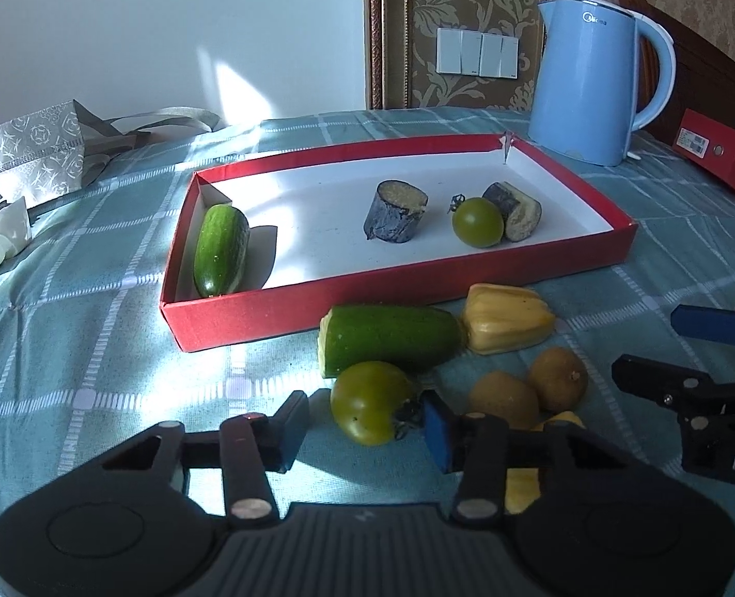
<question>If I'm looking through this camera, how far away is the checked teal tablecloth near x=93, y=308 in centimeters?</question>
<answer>21.5 cm.</answer>
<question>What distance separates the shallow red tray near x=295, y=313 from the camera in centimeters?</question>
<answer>19.0 cm.</answer>
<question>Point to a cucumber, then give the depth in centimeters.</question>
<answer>x=221, y=250, 21.1 cm</answer>
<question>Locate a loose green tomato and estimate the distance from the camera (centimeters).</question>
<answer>x=372, y=402, 13.5 cm</answer>
